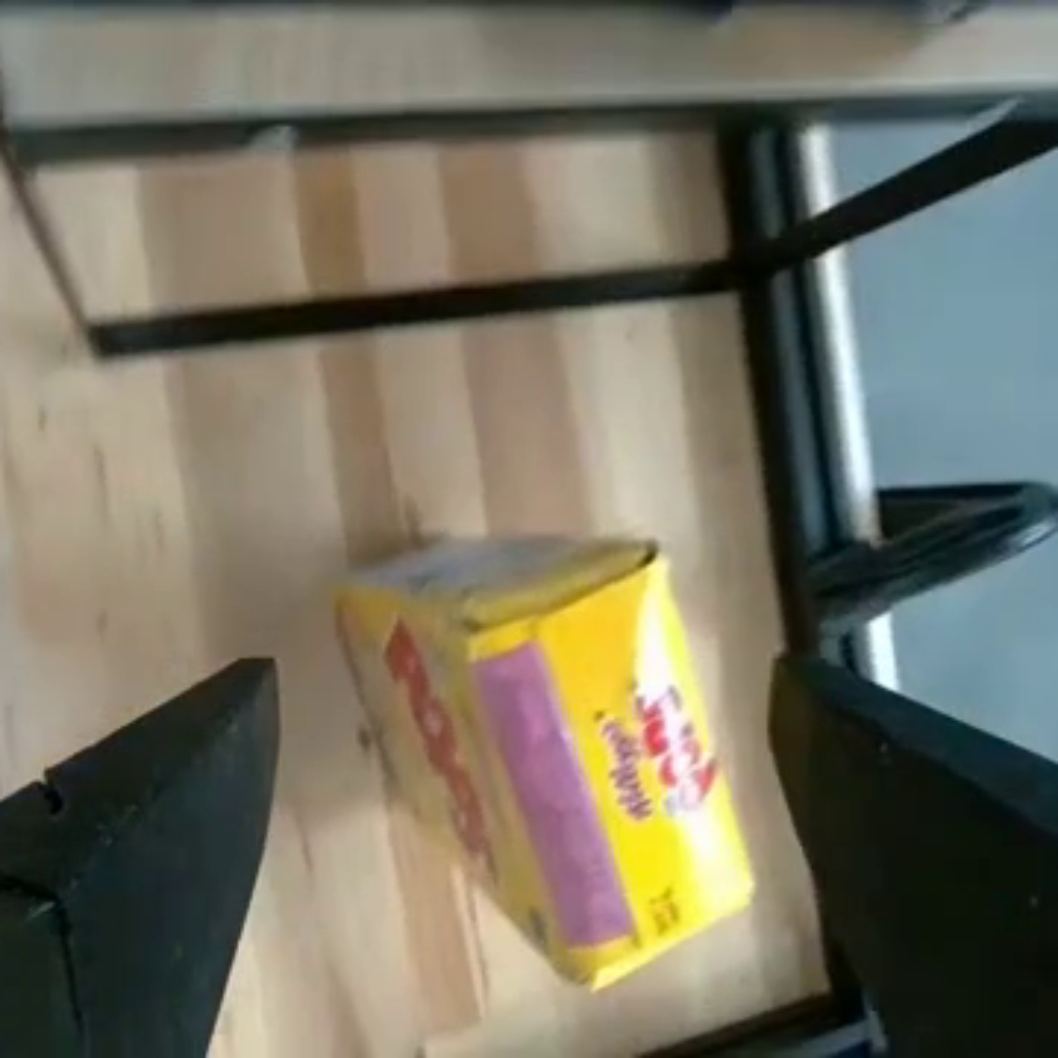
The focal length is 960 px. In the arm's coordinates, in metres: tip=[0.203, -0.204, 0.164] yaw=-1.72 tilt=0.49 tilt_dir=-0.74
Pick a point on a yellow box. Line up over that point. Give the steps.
Yellow box: pixel (515, 642)
Going straight down, the gripper lands at: (311, 616)
Offset right in the picture ≈ 0.016 m
Offset up in the picture ≈ 0.001 m
Picture right, in the arm's axes = (cos(yaw), sin(yaw)) = (cos(-1.72), sin(-1.72)) = (-0.149, -0.989)
Picture up, in the arm's axes = (-sin(yaw), cos(yaw)) = (0.989, -0.149)
Move = offset right * picture right + offset up * picture up = 0.016 * (-0.149, -0.989) + 0.001 * (0.989, -0.149) = (-0.001, -0.016) m
New position = tip + move = (0.203, -0.204) + (-0.001, -0.016) = (0.202, -0.220) m
Distance to move = sqrt((-0.001)^2 + (-0.016)^2) = 0.016 m
Lined up before the move (within 0.02 m)? 0.016 < 0.02, so yes
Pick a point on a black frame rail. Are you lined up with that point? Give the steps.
Black frame rail: pixel (783, 233)
Going straight down, the gripper lands at: (311, 616)
Offset right in the picture ≈ 0.147 m
Offset up in the picture ≈ 0.122 m
Picture right, in the arm's axes = (cos(yaw), sin(yaw)) = (cos(-1.72), sin(-1.72)) = (-0.149, -0.989)
Picture up, in the arm's axes = (-sin(yaw), cos(yaw)) = (0.989, -0.149)
Move = offset right * picture right + offset up * picture up = 0.147 * (-0.149, -0.989) + 0.122 * (0.989, -0.149) = (0.099, -0.164) m
New position = tip + move = (0.203, -0.204) + (0.099, -0.164) = (0.302, -0.368) m
Distance to move = sqrt(0.099^2 + (-0.164)^2) = 0.192 m
Lined up (within 0.02 m)? 0.192 >= 0.02, so no
